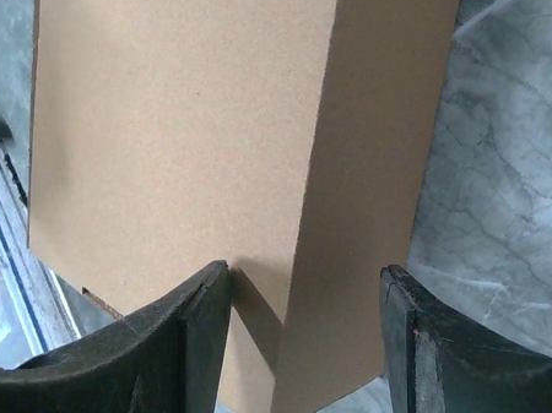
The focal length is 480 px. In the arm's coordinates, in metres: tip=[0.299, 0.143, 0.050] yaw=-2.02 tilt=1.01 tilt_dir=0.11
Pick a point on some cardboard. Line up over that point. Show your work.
Cardboard: at (238, 76)
Where the gripper would land: (315, 267)
Gap right in the image ≈ -0.014 m
Gap up in the image ≈ 0.057 m
Image right, in the arm's axes = (cos(yaw), sin(yaw)) = (cos(-2.02), sin(-2.02)) = (-0.434, -0.901)
Image up, in the arm's axes = (-sin(yaw), cos(yaw)) = (0.901, -0.434)
Move = gap right × image right + gap up × image up = -0.014 × (-0.434, -0.901) + 0.057 × (0.901, -0.434) = (0.057, -0.012) m
New position = tip + move = (0.299, 0.143) + (0.057, -0.012) = (0.356, 0.131) m
Distance to move = √(0.057² + (-0.012)²) = 0.058 m
Lined up to begin with (within 0.02 m)? 0.058 ≥ 0.02, so no
